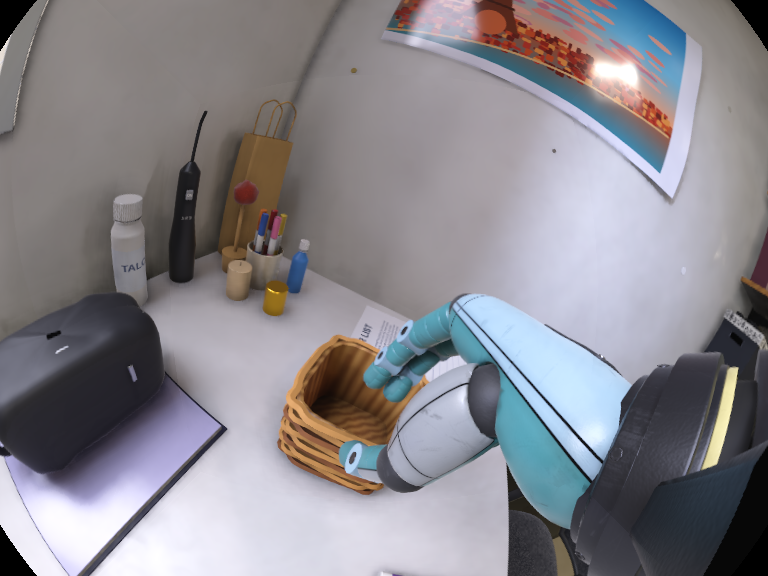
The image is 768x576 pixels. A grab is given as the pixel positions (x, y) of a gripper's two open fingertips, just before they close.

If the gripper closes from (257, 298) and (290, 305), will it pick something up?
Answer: Yes

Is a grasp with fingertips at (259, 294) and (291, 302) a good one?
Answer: Yes

